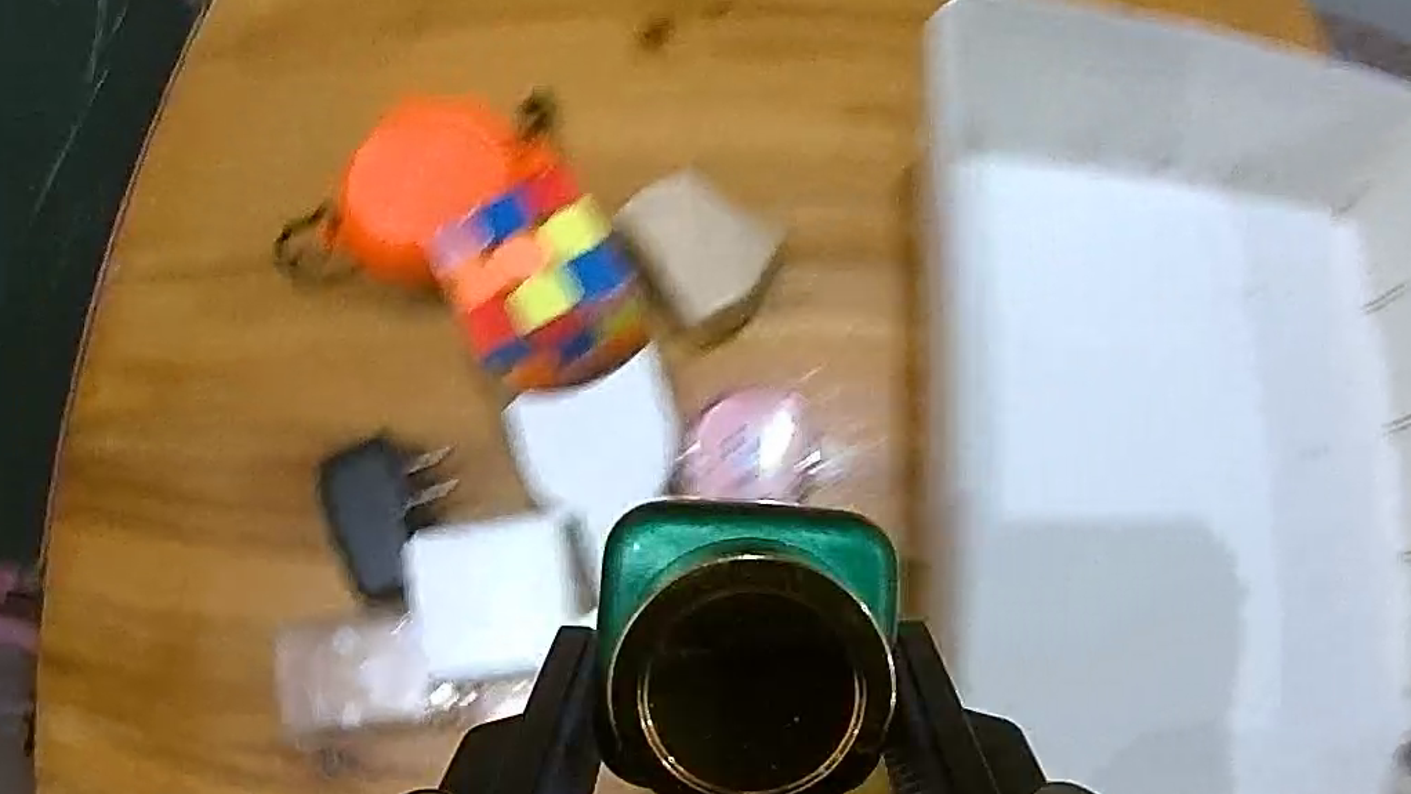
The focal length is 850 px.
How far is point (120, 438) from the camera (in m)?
0.32
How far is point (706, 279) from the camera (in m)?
0.30
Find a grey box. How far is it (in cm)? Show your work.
Location: (700, 256)
Edges: (671, 174), (746, 322)
Apparent span = sqrt((746 - 671)**2 + (322 - 174)**2) = 166 px
True span ~ 6.5 cm
Depth = focal length * true span / apparent span = 850 * 6.5 / 166 = 33.3 cm
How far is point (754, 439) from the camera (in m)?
0.29
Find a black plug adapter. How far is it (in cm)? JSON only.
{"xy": [376, 511], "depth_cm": 28.3}
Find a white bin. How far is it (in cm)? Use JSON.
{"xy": [1218, 421], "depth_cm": 30.7}
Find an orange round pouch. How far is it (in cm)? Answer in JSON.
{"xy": [410, 187], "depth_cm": 29.6}
